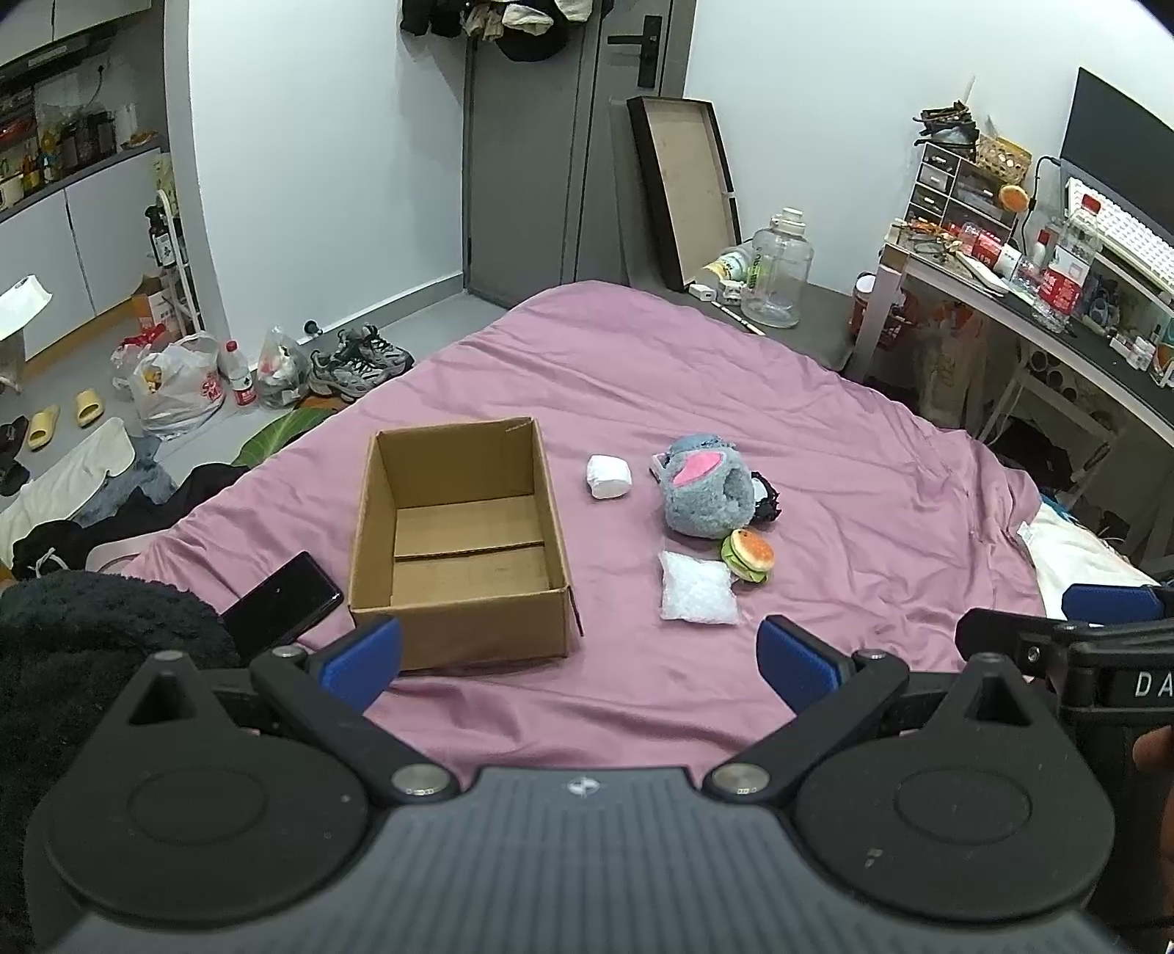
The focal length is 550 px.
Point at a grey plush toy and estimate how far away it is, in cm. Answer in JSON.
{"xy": [705, 492], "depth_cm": 47.6}
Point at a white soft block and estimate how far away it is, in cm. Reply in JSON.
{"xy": [610, 478], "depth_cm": 54.6}
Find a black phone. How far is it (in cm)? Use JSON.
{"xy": [283, 606], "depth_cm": 44.0}
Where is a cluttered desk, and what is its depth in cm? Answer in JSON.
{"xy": [1028, 294], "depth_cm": 62.6}
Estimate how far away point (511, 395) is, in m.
0.681
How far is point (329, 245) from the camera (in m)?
1.381
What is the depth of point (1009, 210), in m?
0.690
